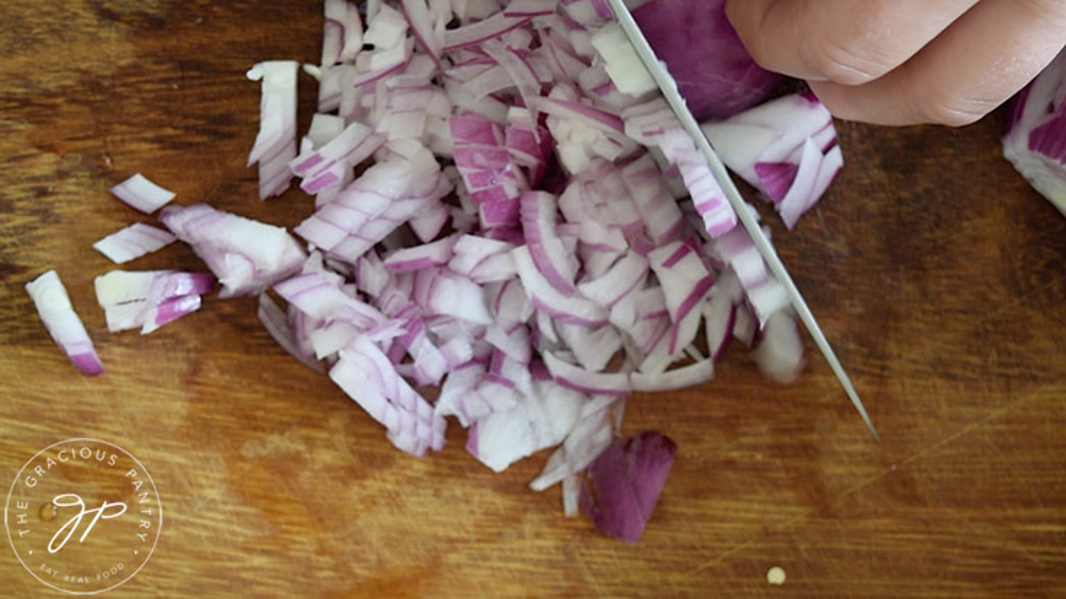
Find the depth of the purple onion skin at pixel (627,483). Measure in centimeters.

26.6 cm

In this picture, how far from the camera is the onion slice at pixel (64,322)? Measure in centimeters.

26.3 cm

depth of the chopped red onion at pixel (237,247)
Measure in centimeters.

26.1 cm

Determine whether the spot at pixel (1000,195) is located at a distance greater than 40 cm from the camera.

no

What depth would a depth sensor at the camera report for the spot at pixel (718,202)? Measure in centimeters.

25.2 cm

